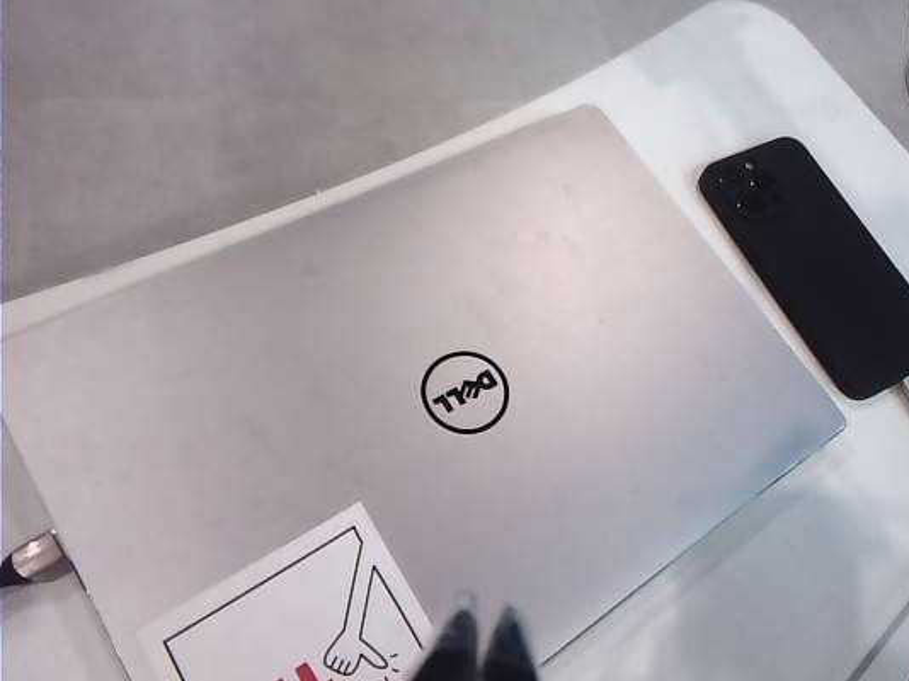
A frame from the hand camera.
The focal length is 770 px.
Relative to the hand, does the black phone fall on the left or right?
right
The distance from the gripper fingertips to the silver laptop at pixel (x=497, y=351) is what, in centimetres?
27.4
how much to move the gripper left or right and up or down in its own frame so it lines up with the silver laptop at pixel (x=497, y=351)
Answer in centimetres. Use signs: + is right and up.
[-2.2, -10.8]
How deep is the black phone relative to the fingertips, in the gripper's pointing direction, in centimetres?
32.8
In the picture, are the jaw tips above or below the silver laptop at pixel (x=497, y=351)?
below
